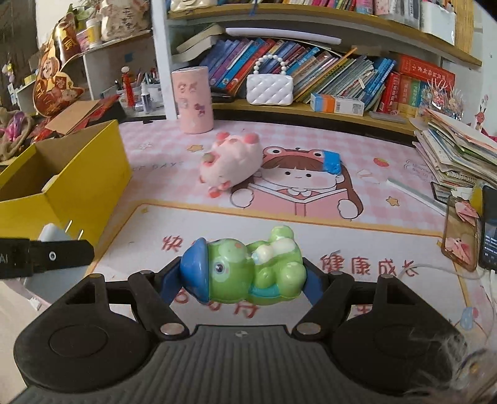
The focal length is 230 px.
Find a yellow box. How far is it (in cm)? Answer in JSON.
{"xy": [88, 162], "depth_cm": 27.4}
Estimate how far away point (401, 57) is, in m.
0.451
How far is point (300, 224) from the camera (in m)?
0.307
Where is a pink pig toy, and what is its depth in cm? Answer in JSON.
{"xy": [233, 159], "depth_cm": 33.8}
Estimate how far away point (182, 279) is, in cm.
11.7
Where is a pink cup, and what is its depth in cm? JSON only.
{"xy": [190, 82], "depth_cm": 47.4}
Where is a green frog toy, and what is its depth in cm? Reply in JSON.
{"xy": [225, 269], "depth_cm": 11.3}
